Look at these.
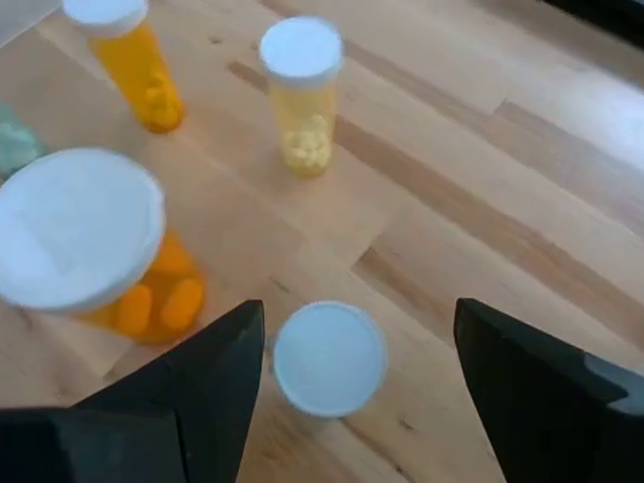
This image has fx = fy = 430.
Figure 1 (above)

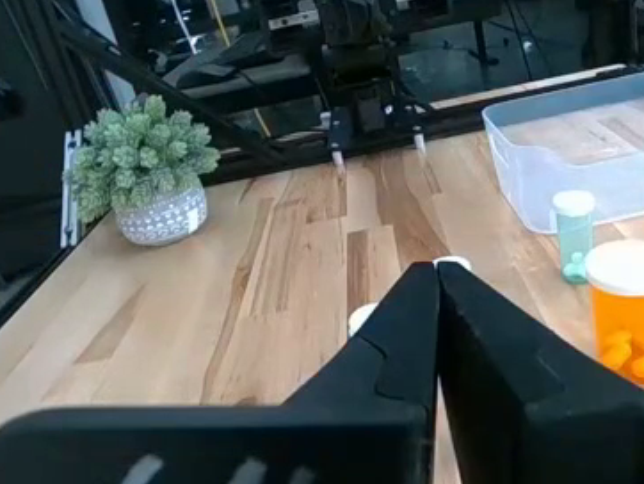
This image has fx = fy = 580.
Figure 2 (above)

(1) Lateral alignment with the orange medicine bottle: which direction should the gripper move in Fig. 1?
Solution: Left.
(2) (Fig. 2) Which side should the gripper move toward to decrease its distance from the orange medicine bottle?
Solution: Right.
